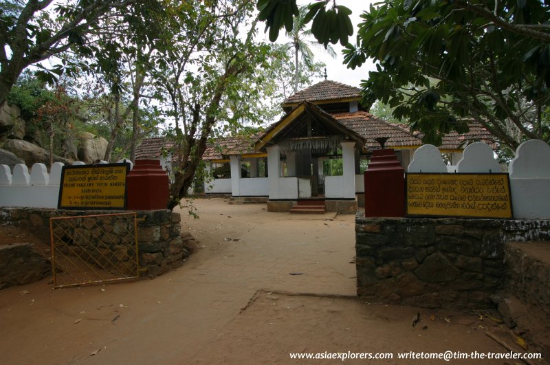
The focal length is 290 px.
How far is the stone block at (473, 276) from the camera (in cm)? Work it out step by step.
Opposite edges: (461, 275), (483, 277)
True size ≈ 24.7 cm
Size in pixels = √((483 - 461)² + (277 - 275)²) = 22 px
Distance from the camera = focal length · true size / size in pixels = 290 · 24.7 / 22 = 325.6 cm
